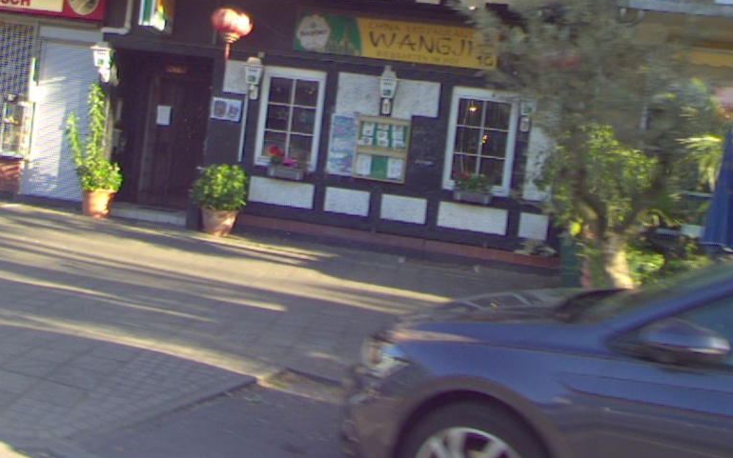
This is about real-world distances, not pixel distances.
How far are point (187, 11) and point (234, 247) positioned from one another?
379cm

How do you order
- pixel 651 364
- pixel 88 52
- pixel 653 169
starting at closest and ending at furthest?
pixel 651 364 → pixel 653 169 → pixel 88 52

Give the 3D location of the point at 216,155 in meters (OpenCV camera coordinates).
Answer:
(-2.32, -1.08, 14.24)

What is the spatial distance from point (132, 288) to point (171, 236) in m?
4.15

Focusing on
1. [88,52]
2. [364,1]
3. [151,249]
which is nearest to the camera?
[151,249]

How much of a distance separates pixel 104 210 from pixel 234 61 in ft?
9.75

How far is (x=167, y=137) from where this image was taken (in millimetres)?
15268

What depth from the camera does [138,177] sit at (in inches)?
606

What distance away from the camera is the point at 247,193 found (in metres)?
14.2

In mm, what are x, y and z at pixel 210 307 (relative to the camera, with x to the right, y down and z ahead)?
(-1426, 680, 8439)

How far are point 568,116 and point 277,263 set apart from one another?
5.75 metres

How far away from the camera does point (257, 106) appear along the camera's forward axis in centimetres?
1418

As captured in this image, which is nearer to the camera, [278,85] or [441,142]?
[441,142]

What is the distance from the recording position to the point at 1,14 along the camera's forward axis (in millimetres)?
14245

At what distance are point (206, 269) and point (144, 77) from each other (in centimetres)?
573

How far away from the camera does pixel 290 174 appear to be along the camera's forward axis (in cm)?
1399

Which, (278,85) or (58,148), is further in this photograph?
(278,85)

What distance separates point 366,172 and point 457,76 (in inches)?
74.7

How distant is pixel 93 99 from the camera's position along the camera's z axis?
13816mm

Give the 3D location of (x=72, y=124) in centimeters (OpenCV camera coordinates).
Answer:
(-446, -153, 1378)

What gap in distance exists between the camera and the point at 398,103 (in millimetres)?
14025

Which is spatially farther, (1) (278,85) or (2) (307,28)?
(1) (278,85)

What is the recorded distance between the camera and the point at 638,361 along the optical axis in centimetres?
350
